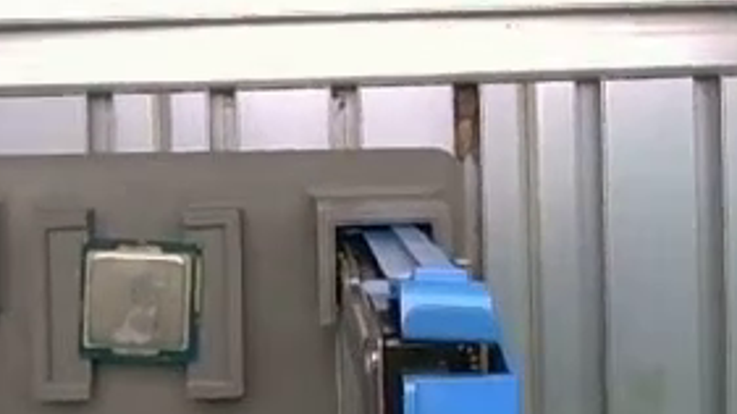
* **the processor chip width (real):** 3.5 centimetres
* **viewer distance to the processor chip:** 31.7 centimetres
